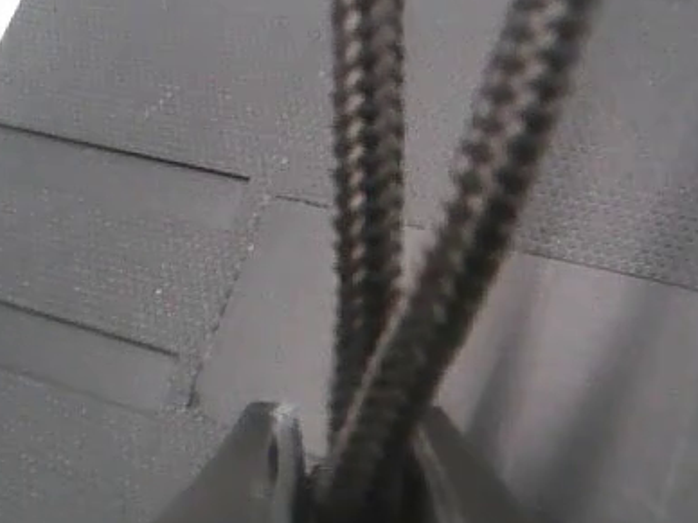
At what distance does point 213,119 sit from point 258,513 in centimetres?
11.6

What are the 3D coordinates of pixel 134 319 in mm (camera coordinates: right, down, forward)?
(-42, 11, 174)

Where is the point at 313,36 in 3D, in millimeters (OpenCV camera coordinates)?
(-7, -47, 186)

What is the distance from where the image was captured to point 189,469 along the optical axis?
6.21 inches

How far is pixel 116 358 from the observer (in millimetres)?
171

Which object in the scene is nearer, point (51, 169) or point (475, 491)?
point (475, 491)

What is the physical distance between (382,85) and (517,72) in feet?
0.063

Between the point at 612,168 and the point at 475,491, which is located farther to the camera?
the point at 612,168

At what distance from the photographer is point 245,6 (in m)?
0.195

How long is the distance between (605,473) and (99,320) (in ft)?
0.325

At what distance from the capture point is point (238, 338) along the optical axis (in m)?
0.165

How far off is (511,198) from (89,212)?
0.417ft

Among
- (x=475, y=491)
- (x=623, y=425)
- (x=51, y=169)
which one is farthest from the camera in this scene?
(x=51, y=169)

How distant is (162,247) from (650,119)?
0.315 feet

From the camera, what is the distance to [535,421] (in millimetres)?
145

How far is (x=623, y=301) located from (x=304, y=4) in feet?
0.304

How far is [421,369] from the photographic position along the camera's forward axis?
0.089 metres

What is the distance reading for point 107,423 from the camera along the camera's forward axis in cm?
16.6

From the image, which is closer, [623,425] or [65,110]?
[623,425]

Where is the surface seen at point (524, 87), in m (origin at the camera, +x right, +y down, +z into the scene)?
(0.015, -0.015, 0.078)

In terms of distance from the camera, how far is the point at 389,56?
0.093 m

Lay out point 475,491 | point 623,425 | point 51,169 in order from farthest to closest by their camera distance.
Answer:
point 51,169, point 623,425, point 475,491

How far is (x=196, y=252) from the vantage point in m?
0.175
